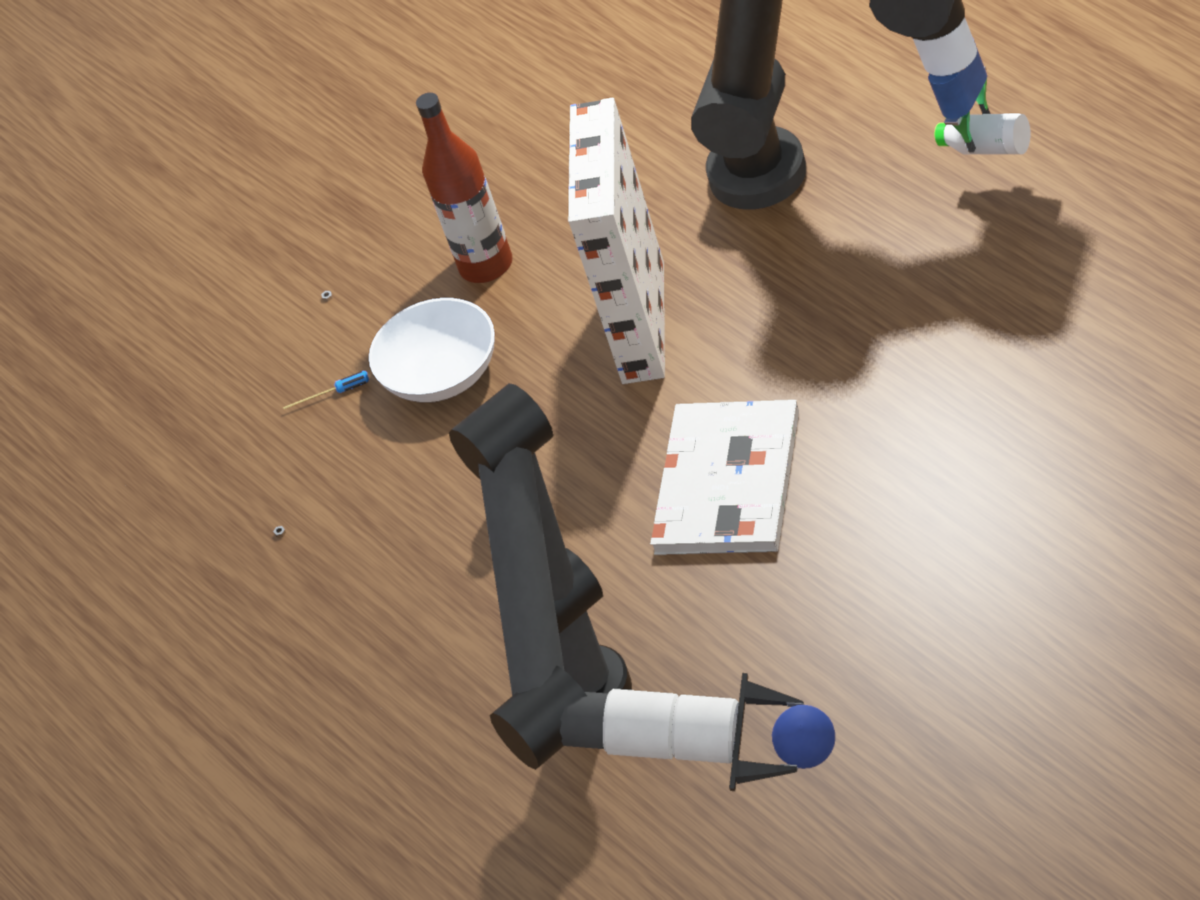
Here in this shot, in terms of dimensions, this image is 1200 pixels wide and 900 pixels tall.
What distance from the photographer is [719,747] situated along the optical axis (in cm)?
355.4

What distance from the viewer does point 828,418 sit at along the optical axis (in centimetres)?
426.7

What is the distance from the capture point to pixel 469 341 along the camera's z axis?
4485mm

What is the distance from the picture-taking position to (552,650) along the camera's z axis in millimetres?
3614

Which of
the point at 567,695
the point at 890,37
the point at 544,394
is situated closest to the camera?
the point at 567,695

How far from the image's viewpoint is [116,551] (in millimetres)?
4395

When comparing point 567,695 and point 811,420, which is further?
point 811,420

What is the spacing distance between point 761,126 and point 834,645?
2.509 feet

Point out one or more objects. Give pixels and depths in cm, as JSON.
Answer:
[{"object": "screwdriver", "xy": [342, 385], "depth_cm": 448.0}, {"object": "box", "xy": [616, 240], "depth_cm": 419.2}]

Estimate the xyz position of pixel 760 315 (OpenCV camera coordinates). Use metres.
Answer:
(0.207, -0.174, 4.412)

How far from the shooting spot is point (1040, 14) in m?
4.67

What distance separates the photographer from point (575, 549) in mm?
4219

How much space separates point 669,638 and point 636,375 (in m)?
0.43

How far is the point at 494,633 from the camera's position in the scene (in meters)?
4.16

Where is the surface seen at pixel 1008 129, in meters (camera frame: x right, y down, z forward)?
(0.521, -0.408, 4.350)

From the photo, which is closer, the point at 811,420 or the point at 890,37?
the point at 811,420

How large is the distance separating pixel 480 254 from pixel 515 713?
1.09 metres

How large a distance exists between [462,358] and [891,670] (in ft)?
2.66
